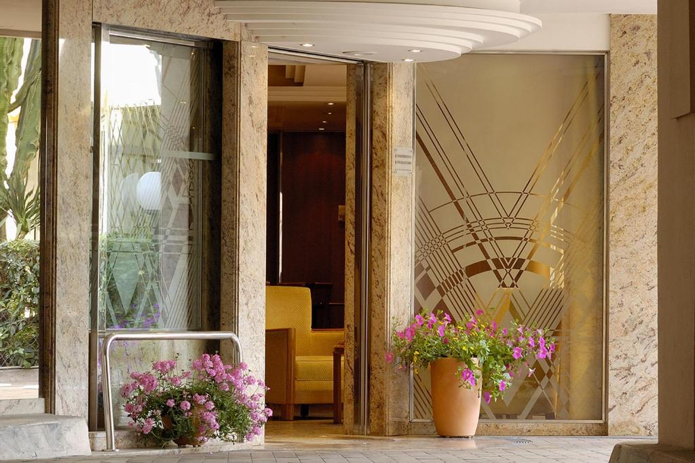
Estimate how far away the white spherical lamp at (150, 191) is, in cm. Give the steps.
Edge pixels: (148, 171), (148, 211)
True size ≈ 27.8 cm
Apparent size = 211 − 171 = 40 px
Focal length ≈ 1690 px
Distance from the camera = focal length × true size / apparent size = 1690 × 27.8 / 40 = 1174.5 cm
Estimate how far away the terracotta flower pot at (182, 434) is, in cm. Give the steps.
Edge pixels: (164, 429), (203, 429)
True size ≈ 26.0 cm
Apparent size = 203 − 164 = 39 px
Distance from the camera = focal length × true size / apparent size = 1690 × 26.0 / 39 = 1126.7 cm
